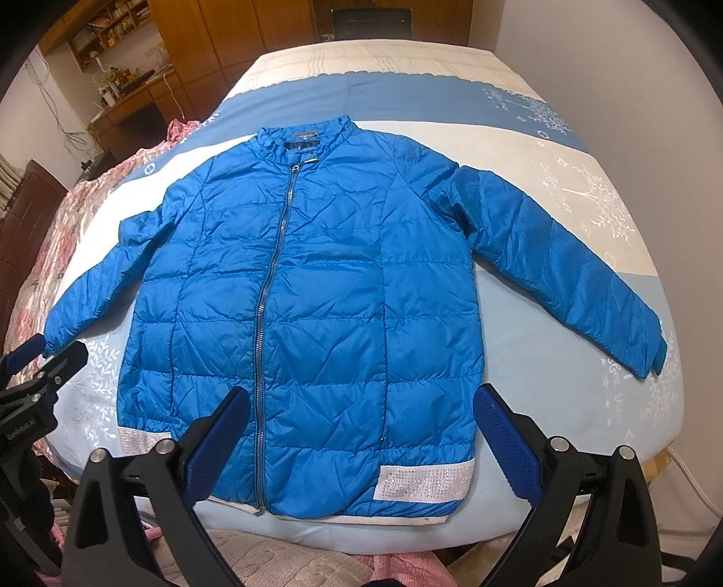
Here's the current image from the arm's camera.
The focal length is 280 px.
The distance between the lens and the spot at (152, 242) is 0.315 metres.
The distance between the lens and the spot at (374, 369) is 0.245 metres.
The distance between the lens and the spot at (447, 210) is 0.315 metres.
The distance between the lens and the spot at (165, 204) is 0.358 metres.
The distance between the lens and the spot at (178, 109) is 1.432 metres.
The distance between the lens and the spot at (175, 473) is 0.055 metres.
